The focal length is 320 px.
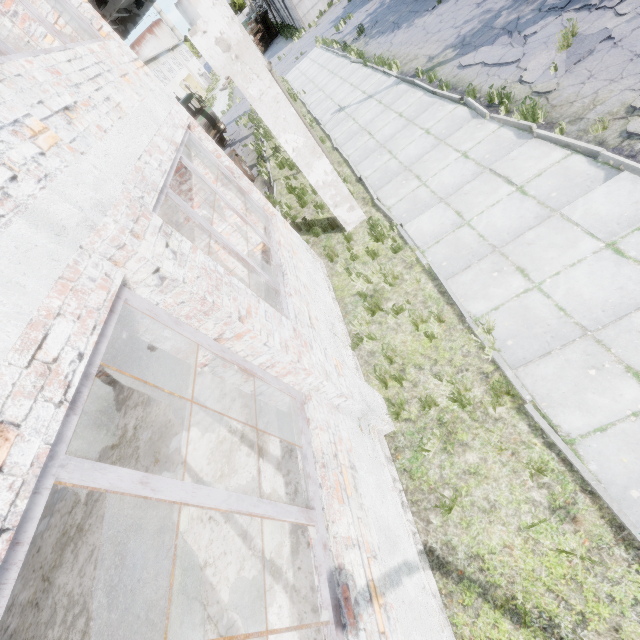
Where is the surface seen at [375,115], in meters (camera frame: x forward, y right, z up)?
(11.09, 1.92, 7.08)

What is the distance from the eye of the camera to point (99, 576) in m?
5.18

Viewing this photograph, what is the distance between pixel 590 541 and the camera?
3105mm

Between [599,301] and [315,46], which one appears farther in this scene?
[315,46]

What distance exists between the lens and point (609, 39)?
6.45 meters

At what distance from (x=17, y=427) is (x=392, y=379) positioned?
4567 millimetres

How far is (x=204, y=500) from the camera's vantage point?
1941 millimetres

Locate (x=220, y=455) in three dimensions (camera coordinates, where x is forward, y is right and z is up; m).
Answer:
(5.00, -1.55, -2.12)

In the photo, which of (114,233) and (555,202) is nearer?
(114,233)

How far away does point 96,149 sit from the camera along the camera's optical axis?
2779mm

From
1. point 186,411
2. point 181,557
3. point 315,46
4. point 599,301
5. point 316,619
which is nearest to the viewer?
point 316,619

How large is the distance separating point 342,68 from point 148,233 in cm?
1875

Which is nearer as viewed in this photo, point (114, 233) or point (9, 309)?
point (9, 309)

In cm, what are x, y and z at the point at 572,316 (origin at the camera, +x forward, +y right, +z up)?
(422, 333, 5)

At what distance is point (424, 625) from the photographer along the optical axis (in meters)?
2.96

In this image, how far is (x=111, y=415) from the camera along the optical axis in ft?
26.5

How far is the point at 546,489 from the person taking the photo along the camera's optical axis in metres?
3.49

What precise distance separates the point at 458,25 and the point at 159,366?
1454cm

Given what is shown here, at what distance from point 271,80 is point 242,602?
7919 mm

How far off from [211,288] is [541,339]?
13.9ft

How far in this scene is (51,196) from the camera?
6.10ft

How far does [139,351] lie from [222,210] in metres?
4.85

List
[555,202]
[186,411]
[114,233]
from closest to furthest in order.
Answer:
1. [114,233]
2. [555,202]
3. [186,411]
